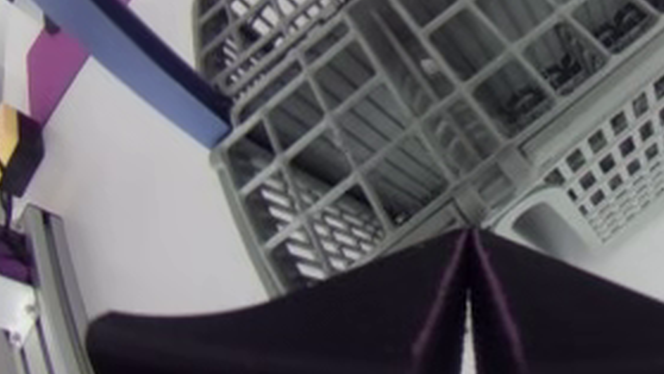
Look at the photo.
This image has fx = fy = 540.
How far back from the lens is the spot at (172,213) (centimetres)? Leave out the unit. 36.9
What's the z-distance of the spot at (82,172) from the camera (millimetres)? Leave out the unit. 477
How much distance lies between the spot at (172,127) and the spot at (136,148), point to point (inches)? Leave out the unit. 1.9
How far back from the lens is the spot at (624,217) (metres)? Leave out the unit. 0.174
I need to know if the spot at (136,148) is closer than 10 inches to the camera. no
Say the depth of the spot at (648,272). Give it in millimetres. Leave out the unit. 183
